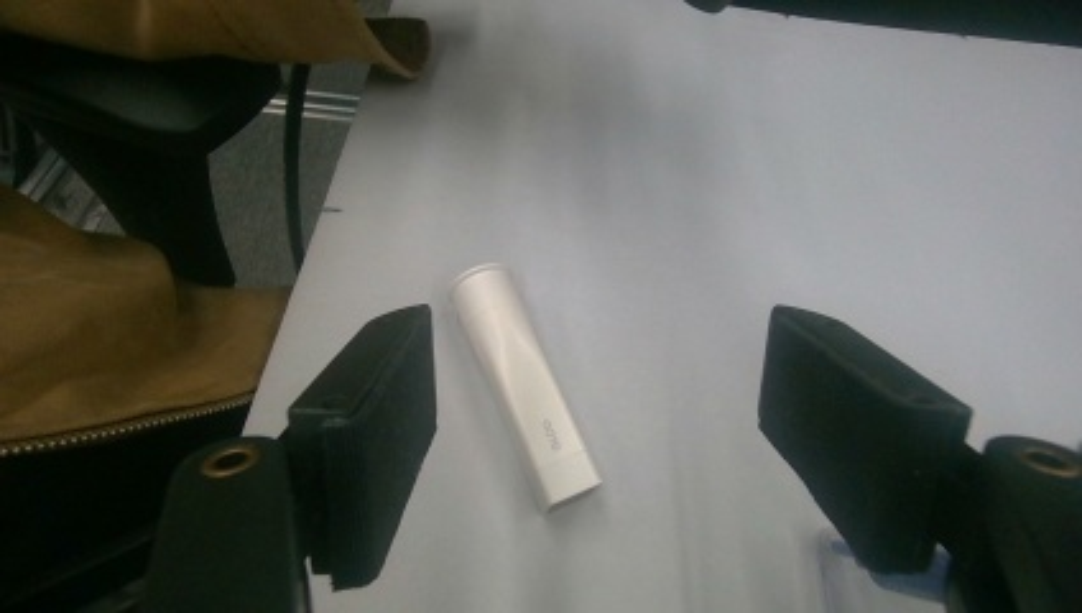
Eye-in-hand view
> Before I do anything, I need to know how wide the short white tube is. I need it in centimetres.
1.9 centimeters
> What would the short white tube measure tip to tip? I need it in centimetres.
8.8 centimeters
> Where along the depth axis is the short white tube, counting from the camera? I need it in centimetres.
18.9 centimeters
